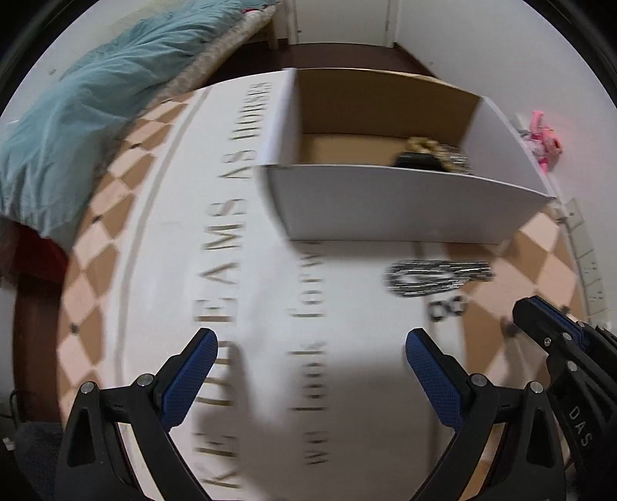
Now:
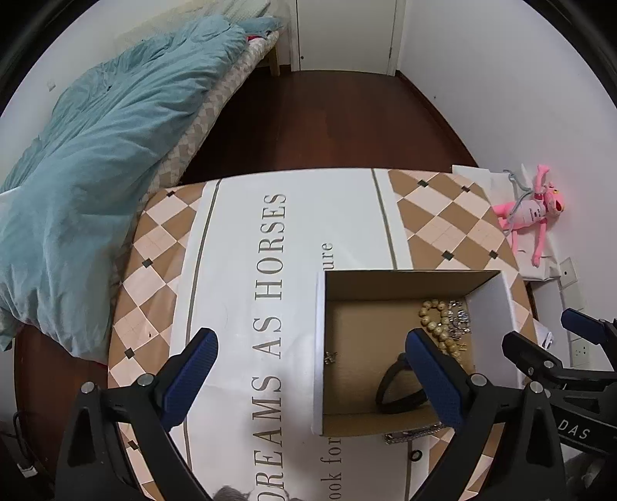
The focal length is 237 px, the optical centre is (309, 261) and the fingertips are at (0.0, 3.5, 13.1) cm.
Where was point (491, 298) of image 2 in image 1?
[486, 132]
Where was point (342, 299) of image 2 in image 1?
[318, 132]
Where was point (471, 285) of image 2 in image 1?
[460, 120]
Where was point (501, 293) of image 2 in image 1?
[494, 124]
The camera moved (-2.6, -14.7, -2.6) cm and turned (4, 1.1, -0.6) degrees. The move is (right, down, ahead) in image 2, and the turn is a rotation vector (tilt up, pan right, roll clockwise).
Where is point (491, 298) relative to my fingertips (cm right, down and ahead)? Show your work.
In image 1: (486, 132)
Lens distortion: too large to triangulate
Depth by eye ≈ 18.4 cm
Right of the camera ≈ 18.2 cm
Down from the camera ≈ 3.7 cm
Offset = (right, down, depth) − fingertips = (18.2, 3.7, 18.4) − (0.0, 3.5, 13.1) = (18.2, 0.2, 5.3) cm
Between the fingers? no
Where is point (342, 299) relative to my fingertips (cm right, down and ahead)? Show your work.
In image 1: (318, 132)
Lens distortion: too large to triangulate
Depth by eye ≈ 23.1 cm
Right of the camera = (x − centre x) × depth ÷ focal length = (342 − 309) × 23.1 ÷ 237 = 3.2 cm
Down from the camera = (y − centre y) × depth ÷ focal length = (299 − 261) × 23.1 ÷ 237 = 3.7 cm
Offset = (right, down, depth) − fingertips = (3.2, 3.7, 23.1) − (0.0, 3.5, 13.1) = (3.2, 0.2, 10.0) cm
Between the fingers? no
